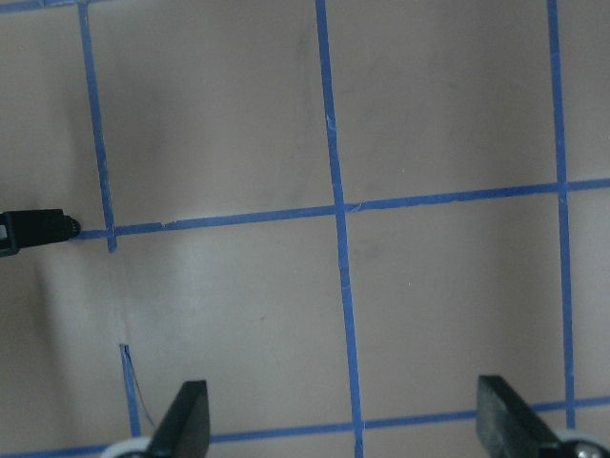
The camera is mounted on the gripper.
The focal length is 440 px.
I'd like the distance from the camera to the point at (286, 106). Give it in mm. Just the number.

461

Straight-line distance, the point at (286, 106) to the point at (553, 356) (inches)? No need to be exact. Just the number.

16

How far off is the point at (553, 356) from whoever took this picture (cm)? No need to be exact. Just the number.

49

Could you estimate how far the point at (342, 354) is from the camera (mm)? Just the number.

486

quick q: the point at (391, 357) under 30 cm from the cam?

no

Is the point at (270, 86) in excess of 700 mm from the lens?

no

